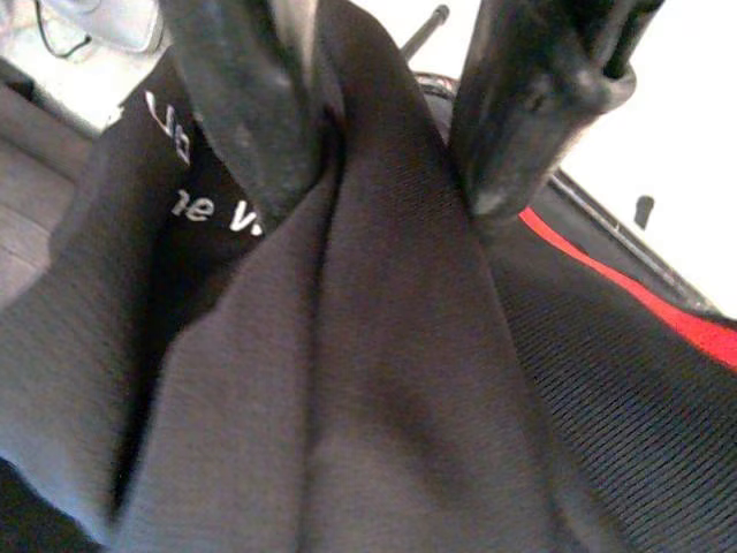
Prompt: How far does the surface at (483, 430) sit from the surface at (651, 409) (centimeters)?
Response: 4.8 centimeters

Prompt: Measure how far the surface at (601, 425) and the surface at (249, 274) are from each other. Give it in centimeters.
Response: 7.2 centimeters

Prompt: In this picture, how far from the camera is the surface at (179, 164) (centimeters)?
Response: 10.5 centimeters

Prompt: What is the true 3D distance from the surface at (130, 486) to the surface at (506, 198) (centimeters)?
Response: 6.9 centimeters

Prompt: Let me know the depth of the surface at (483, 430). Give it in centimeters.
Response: 6.5 centimeters

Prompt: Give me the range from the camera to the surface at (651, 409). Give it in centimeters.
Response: 9.1 centimeters

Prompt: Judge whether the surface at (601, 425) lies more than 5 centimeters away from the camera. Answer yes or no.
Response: yes

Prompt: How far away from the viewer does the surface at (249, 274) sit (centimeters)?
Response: 6.6 centimeters

